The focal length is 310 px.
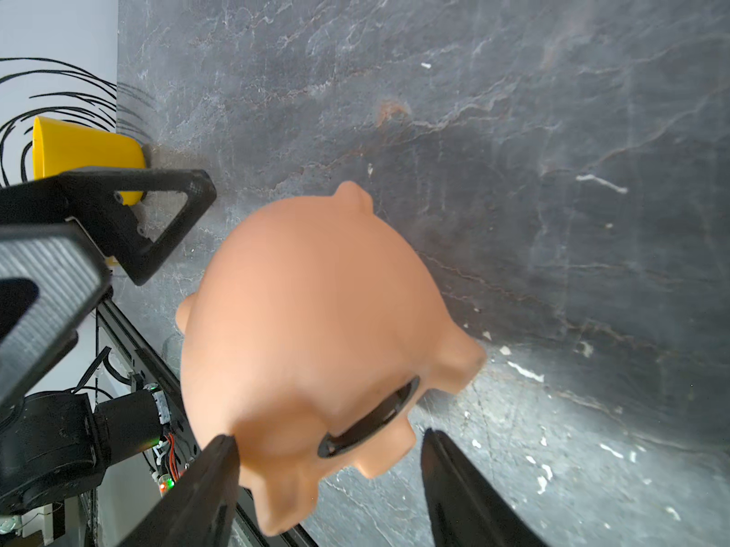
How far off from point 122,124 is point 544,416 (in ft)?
1.81

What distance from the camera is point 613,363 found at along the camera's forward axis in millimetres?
123

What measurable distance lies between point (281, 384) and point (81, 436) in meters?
0.33

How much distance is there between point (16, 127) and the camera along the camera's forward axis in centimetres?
37.6

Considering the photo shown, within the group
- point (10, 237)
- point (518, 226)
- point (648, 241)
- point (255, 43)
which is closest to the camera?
point (10, 237)

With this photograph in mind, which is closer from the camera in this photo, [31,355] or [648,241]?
[31,355]

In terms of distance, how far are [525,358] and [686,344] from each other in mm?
46

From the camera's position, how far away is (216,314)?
92 mm

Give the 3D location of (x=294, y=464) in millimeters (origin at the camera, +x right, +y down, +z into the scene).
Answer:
(-22, 55, 93)

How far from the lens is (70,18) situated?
1.278 feet

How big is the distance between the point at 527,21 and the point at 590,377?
133 mm

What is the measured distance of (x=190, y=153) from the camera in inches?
11.49

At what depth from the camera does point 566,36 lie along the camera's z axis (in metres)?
0.12

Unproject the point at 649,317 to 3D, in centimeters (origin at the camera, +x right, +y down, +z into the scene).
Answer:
(9.6, 1.4, 11.8)

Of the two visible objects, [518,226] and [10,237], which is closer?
[10,237]

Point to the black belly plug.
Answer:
(370,416)

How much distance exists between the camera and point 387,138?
0.17 metres

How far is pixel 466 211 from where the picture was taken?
14.9cm
